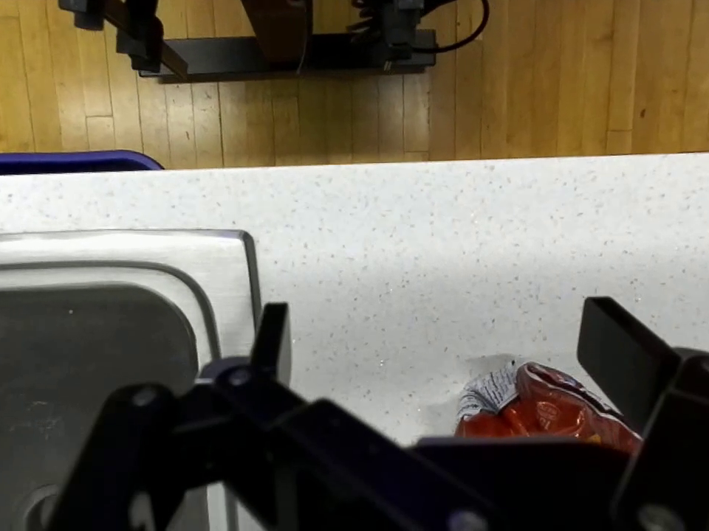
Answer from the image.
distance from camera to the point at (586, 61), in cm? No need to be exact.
~125 cm

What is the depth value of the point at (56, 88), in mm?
~1164 mm

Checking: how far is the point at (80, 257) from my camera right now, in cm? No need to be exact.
~37 cm

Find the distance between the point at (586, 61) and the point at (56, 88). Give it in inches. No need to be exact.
~47 in

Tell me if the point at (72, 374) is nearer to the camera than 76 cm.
yep

